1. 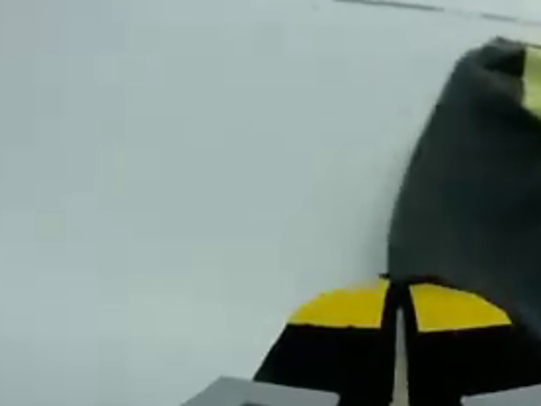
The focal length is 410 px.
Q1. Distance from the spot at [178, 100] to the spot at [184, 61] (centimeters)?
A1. 5.2

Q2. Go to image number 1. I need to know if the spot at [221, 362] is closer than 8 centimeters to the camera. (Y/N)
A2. N

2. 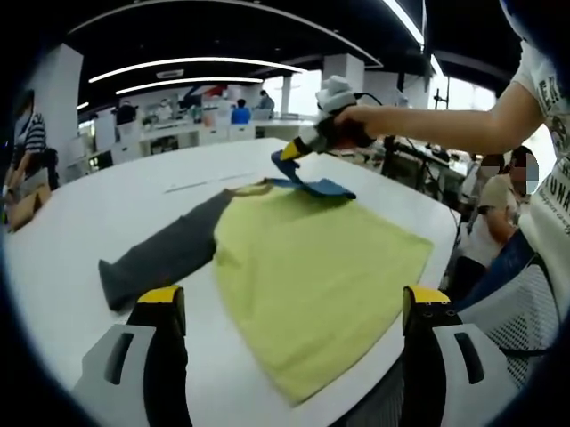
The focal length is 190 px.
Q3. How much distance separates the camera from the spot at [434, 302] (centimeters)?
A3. 7.3

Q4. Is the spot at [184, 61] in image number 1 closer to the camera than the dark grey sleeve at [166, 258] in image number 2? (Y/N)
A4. N

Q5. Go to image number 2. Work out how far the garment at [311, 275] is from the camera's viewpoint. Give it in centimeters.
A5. 24.9

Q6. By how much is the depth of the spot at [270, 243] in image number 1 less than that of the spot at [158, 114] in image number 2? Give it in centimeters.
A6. 389.6

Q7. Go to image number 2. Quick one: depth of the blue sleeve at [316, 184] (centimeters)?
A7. 50.9

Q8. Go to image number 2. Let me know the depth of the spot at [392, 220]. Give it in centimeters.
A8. 39.8

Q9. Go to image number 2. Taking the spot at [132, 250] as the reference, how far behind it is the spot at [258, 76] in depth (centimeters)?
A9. 533.0

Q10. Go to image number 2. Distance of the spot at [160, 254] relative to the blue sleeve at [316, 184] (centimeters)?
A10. 40.9

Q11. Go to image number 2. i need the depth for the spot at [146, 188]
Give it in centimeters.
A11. 45.3

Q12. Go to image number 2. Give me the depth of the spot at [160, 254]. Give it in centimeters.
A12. 24.1

